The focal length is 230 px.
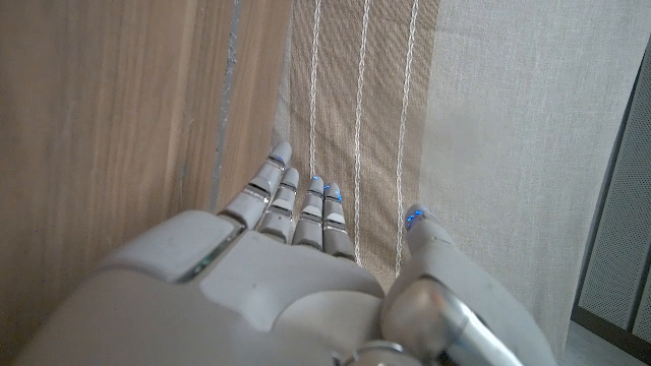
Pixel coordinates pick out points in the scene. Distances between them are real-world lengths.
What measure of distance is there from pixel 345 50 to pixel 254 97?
26.3 centimetres

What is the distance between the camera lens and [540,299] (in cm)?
60.6

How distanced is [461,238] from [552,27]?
0.49 m

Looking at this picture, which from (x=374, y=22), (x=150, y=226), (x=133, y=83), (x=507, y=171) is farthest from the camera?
(x=507, y=171)

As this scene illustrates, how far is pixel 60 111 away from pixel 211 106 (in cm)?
13.6

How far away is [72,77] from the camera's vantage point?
0.341 ft

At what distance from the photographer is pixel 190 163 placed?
0.21m

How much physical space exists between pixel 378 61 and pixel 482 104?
10.30 inches

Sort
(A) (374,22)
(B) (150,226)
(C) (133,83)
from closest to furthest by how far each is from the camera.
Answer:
(C) (133,83) → (B) (150,226) → (A) (374,22)

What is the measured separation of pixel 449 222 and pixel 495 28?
1.375 ft

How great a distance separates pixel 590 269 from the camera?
110.7cm

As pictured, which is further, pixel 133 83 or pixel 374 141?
pixel 374 141

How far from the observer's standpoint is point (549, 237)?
583 mm

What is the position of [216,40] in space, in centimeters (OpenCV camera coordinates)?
(-10.9, -13.4, 21.9)

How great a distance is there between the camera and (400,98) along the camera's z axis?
52.4 cm

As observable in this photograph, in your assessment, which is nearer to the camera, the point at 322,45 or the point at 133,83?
the point at 133,83

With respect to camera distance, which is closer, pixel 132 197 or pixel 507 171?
pixel 132 197

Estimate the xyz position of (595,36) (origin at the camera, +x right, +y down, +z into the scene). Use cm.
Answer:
(60.5, -32.6, 51.9)

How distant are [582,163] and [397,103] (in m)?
0.48

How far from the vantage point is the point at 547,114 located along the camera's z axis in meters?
0.54

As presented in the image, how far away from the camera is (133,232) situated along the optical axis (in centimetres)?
15.4

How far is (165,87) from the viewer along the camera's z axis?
6.38 inches

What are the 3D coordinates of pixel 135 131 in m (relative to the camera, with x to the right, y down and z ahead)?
(-0.122, -0.035, 0.143)
